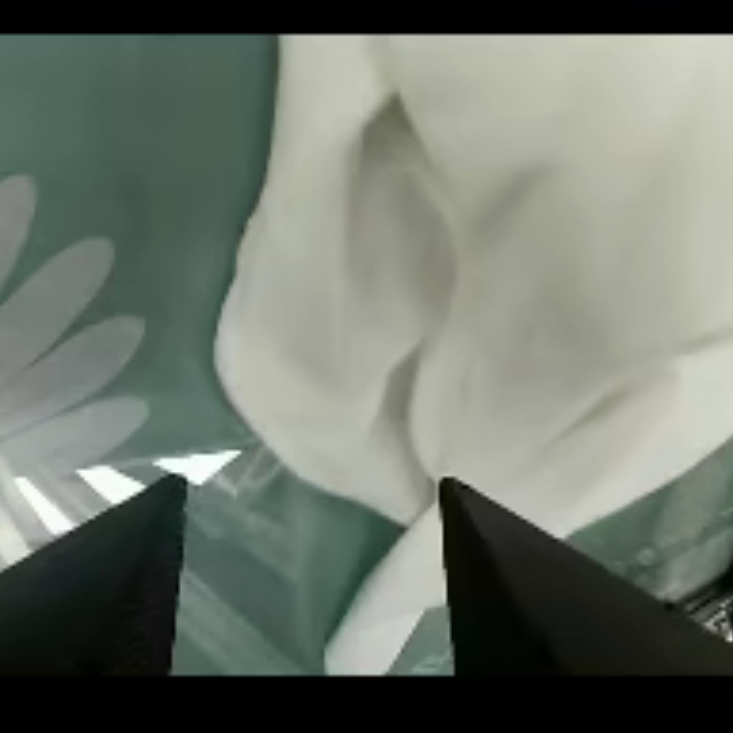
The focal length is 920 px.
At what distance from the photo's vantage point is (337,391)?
0.253m

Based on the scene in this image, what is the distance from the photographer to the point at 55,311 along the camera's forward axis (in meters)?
0.178

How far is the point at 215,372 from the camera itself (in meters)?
0.216

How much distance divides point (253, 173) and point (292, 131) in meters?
0.013

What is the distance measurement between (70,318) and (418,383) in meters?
0.125

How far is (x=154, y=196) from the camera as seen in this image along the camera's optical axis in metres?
0.187

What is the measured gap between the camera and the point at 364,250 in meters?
0.238

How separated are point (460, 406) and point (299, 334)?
0.283 feet

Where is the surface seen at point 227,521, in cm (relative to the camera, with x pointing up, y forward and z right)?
(-4.1, 24.0, -3.7)

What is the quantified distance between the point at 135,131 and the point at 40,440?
0.215 ft

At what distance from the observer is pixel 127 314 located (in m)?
0.192

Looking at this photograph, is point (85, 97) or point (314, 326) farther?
point (314, 326)

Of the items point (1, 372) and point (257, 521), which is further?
point (257, 521)

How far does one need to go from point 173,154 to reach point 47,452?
0.067 m

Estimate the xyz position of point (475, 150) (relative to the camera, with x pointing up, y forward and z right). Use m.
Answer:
(0.059, 0.253, 0.030)

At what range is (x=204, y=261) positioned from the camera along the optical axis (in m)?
0.203

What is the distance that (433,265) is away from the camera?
0.861 feet

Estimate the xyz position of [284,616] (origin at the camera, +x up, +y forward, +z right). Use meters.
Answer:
(-0.076, 0.278, -0.025)

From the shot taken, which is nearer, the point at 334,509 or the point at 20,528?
the point at 20,528

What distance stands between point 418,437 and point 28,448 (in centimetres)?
13.8

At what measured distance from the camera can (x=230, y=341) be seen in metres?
0.216
